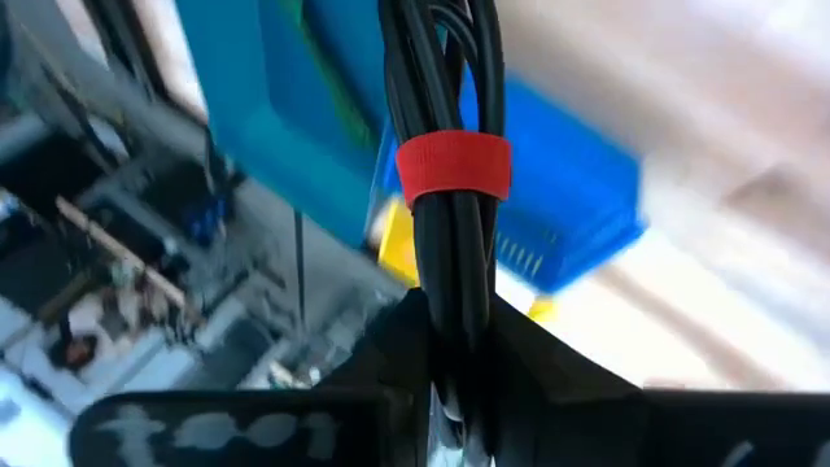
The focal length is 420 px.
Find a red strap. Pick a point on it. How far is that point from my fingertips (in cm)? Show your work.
Where the fingertips would meet: at (456, 311), depth ≈ 11.0 cm
Red strap: at (454, 160), depth ≈ 8.5 cm
Forward = object depth − fingertip depth = 8.5 − 11.0 = -2.5 cm
Right of the fingertips ≈ -0.3 cm
Down from the fingertips ≈ -3.5 cm
Total distance = √(forward² + right² + down²) = √((-2.5)² + (-0.3)² + (-3.5)²) = 4.3 cm
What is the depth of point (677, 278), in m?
0.299
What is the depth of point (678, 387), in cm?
38.4
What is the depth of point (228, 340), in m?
3.363
